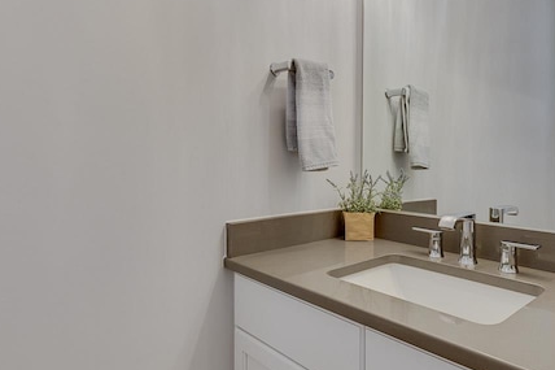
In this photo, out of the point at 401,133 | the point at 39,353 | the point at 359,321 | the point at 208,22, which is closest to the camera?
the point at 359,321

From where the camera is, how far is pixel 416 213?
1359 millimetres

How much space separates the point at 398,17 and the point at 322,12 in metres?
0.29

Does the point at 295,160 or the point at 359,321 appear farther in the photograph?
the point at 295,160

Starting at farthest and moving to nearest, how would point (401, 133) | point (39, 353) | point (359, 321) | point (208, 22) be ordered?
point (401, 133), point (208, 22), point (39, 353), point (359, 321)

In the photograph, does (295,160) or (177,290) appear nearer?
(177,290)

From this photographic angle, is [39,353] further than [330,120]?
No

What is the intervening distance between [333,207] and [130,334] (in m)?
0.77

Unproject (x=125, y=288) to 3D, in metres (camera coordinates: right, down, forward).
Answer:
(-0.38, 0.26, 1.06)

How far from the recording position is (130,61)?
3.45ft

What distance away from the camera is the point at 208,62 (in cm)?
116

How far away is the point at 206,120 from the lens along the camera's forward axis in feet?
3.83

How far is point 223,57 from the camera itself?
119 cm

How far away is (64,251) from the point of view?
0.98 metres

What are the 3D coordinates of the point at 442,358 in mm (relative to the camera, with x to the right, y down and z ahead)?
(273, 286, 635)

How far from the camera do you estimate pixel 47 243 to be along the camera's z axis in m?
0.96

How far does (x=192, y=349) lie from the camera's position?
116 cm

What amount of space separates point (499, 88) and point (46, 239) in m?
1.26

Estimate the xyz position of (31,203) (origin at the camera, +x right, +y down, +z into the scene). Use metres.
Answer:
(-0.53, 0.04, 0.95)

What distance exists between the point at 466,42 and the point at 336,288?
92 cm

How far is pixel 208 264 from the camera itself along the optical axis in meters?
1.19

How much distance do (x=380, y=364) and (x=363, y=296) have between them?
0.14 metres

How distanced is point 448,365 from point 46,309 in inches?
34.0
